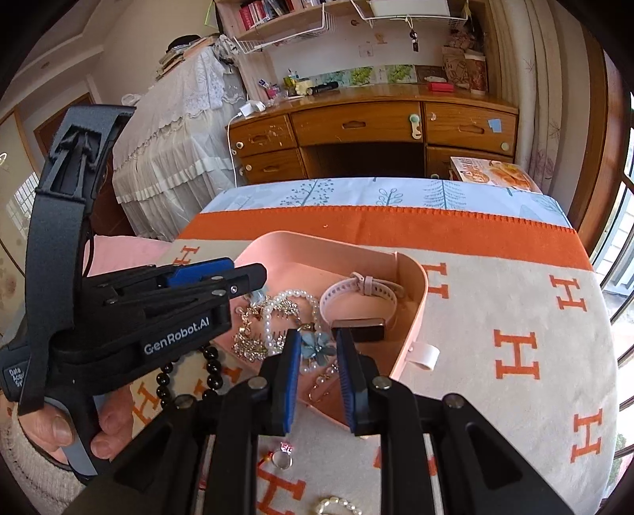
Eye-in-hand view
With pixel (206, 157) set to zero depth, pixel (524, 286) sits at -825mm.
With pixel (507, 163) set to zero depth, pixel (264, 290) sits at -251mm.
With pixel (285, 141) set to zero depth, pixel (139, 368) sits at -828mm.
